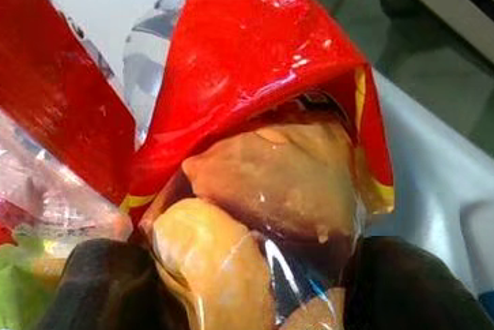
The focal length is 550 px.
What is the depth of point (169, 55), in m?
0.09
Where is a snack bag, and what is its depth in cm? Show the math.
Location: (261, 158)
Edges: (139, 225), (352, 242)
Apparent size = sqrt((352 - 139)**2 + (242 - 225)**2) = 214 px
True size ~ 3.2 cm
Depth = focal length * true size / apparent size = 550 * 3.2 / 214 = 8.2 cm
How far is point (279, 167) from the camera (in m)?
0.08
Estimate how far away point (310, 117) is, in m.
0.09
